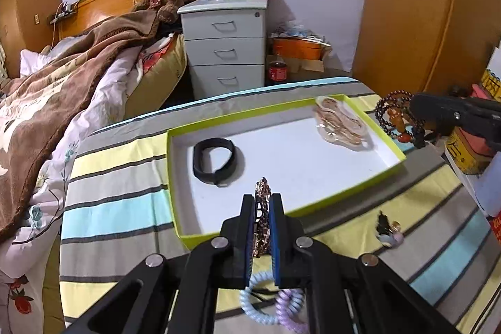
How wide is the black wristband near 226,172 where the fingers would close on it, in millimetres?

51

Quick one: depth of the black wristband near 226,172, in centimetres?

23.9

